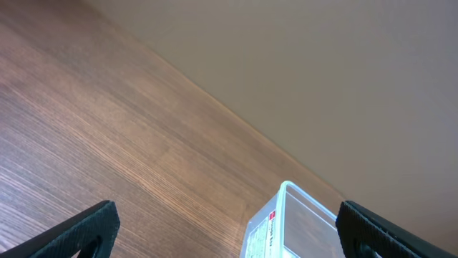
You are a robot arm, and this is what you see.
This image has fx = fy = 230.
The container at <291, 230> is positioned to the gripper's right.
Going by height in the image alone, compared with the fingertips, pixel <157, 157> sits higher.
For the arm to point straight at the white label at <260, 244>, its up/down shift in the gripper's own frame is 17.0 cm down.
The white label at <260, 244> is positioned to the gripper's right.
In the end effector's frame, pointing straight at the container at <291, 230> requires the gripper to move down.
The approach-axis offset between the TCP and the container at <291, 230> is 18.3 cm.
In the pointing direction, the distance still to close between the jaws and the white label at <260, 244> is 11.6 cm.
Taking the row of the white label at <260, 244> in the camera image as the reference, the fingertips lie above it.
